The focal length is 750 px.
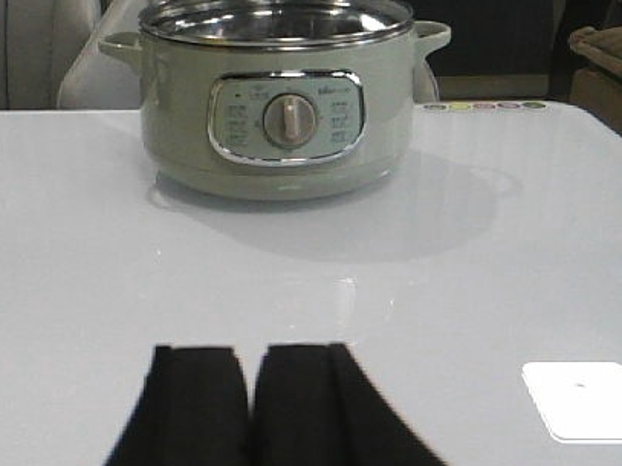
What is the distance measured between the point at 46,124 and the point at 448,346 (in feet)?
1.821

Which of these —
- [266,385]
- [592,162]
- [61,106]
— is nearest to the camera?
[266,385]

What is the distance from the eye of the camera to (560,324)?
1.595ft

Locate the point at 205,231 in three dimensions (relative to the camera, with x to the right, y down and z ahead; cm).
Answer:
(-8.3, -0.1, 58.9)

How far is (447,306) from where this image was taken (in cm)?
49.8

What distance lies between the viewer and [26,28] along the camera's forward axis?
1.483m

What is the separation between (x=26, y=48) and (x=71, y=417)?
4.148ft

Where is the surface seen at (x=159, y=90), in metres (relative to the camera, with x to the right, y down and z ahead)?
(-0.123, -0.116, 0.600)

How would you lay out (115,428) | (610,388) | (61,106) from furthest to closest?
(61,106), (610,388), (115,428)

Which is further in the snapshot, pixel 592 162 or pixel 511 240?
pixel 592 162

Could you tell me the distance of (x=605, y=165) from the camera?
73.6 centimetres

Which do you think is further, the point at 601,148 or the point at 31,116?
the point at 31,116

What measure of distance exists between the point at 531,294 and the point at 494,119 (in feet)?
1.248

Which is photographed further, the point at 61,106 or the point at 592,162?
the point at 61,106

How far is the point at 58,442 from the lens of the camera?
0.375m

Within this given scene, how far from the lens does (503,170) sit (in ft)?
2.360

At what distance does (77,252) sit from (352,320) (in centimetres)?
21.8

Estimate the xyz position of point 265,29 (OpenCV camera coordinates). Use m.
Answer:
(-0.040, -0.180, 0.658)

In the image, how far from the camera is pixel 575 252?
1.883 feet

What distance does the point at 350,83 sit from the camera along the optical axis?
0.575 meters

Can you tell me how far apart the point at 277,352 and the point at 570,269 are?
46.5 cm

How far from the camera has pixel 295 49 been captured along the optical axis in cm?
55.5

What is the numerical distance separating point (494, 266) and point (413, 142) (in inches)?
10.37
